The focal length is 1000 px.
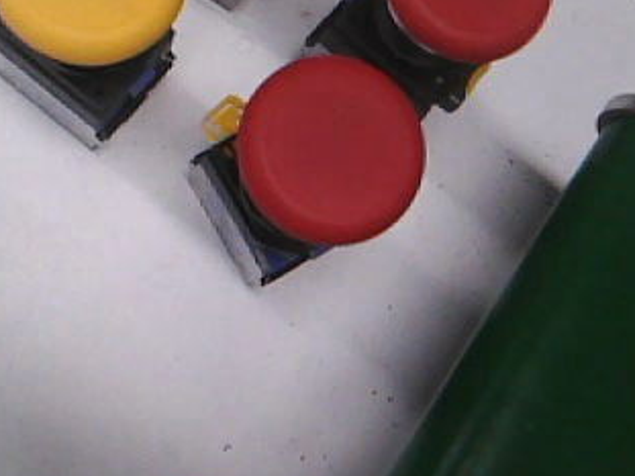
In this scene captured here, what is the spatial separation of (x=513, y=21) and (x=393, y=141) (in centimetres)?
3.9

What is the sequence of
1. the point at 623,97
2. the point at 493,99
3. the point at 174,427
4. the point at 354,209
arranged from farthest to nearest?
the point at 493,99, the point at 174,427, the point at 623,97, the point at 354,209

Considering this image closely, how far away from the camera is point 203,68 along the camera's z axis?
0.269m

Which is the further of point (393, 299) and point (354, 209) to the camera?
point (393, 299)

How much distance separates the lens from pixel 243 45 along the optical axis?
27.2 cm

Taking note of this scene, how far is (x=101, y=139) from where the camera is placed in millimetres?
244

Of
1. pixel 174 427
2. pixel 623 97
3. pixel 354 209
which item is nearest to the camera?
pixel 354 209

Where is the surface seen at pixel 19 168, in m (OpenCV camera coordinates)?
(-0.076, -0.018, 0.254)

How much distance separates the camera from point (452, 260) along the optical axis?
27.7 cm

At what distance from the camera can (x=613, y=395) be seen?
20.9cm

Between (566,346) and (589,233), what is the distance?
2.5 centimetres

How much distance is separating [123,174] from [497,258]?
4.13 inches

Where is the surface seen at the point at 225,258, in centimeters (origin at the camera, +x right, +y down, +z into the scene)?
(-2.4, 0.5, 26.3)

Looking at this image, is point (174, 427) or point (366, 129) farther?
point (174, 427)

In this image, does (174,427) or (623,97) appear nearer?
(623,97)

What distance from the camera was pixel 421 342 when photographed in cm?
27.2

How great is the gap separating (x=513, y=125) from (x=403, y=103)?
0.314ft

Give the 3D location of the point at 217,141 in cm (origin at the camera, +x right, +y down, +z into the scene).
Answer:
(-2.4, -2.3, 23.4)

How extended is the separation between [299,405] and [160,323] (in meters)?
0.041

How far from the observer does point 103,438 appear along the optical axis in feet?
0.819

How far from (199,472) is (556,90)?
14.7 cm

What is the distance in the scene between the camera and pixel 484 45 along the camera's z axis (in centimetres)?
20.8

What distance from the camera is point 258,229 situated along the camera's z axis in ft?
0.744
